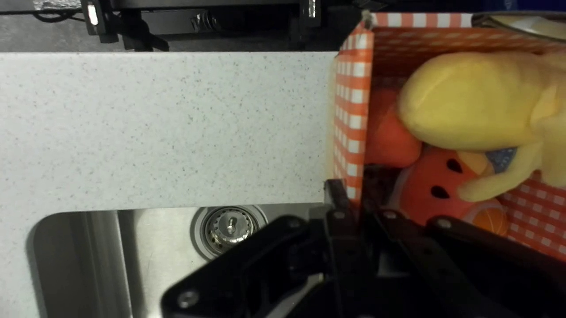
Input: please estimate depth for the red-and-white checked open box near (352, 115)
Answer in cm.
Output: ~13.5 centimeters
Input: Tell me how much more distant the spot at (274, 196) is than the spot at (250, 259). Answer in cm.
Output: ~23.1 centimeters
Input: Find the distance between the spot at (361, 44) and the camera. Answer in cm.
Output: ~12.6 centimeters
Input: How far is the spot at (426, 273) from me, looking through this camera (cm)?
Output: ~8.8 centimeters
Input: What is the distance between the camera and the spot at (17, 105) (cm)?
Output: ~29.3 centimeters
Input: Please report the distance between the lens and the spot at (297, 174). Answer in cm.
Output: ~32.8 centimeters
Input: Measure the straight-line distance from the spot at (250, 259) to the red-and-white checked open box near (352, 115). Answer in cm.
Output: ~7.2 centimeters
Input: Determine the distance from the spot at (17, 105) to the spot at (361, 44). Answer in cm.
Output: ~31.8 centimeters
